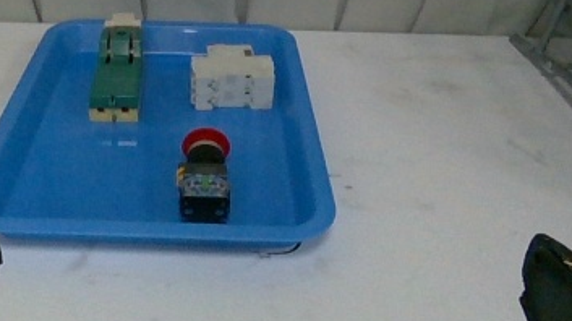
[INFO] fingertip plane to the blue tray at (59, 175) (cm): 34.0
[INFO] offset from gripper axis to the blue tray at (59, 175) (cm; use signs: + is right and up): -11.4, -24.9
